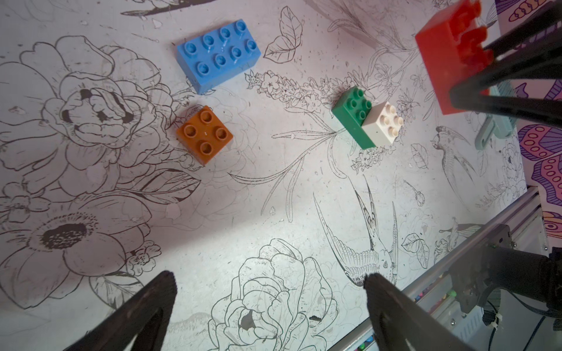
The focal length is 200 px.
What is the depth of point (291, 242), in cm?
20.2
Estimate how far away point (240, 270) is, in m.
0.179
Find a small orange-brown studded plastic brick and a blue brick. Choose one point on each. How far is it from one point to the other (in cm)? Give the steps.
Small orange-brown studded plastic brick: pixel (203, 134), depth ≈ 15.4 cm
Blue brick: pixel (215, 56), depth ≈ 15.7 cm
Difference across the image ≈ 5.9 cm
Depth difference = 15.7 - 15.4 = 0.3 cm
Straight-line distance = √(difference across the image² + depth difference²) = √(5.9² + 0.3²) = 5.9 cm
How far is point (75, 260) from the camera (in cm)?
13.5
